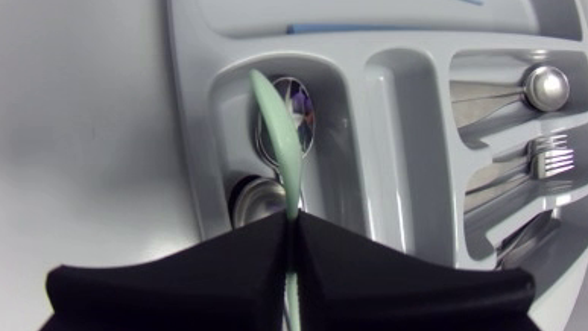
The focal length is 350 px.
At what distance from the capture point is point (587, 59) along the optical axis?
22.8cm

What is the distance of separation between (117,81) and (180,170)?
51mm

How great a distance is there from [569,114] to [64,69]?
0.363 meters

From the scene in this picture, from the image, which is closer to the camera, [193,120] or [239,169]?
[193,120]

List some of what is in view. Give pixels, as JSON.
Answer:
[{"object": "pale green utensil", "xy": [277, 132]}]

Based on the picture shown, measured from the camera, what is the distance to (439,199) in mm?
170

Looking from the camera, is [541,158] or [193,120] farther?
[541,158]

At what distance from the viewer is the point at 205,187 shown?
12.9 cm

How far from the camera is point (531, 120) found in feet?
0.762

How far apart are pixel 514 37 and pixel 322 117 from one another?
5.50 inches

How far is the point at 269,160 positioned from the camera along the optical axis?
0.162 metres

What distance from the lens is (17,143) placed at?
123 mm

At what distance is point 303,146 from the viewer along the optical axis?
0.160m

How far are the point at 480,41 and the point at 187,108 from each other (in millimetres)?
158

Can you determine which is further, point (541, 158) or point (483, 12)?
point (541, 158)

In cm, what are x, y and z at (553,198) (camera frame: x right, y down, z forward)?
(22.2, 3.5, 23.5)

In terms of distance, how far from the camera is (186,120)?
0.409ft

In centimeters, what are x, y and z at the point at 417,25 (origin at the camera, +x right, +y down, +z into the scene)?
(8.2, -9.2, 20.6)
